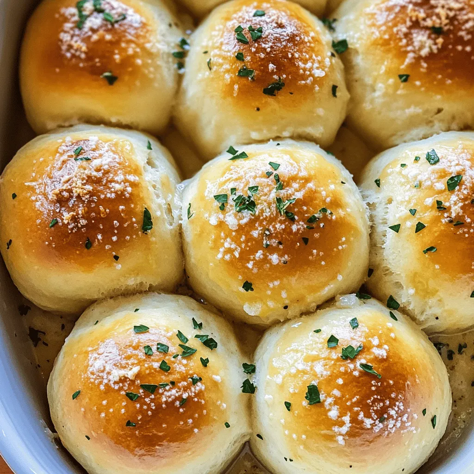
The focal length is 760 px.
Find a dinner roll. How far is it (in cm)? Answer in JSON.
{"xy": [273, 230], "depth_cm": 26.4}
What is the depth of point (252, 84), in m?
0.28
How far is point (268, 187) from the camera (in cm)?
26.6
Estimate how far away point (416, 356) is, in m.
0.27
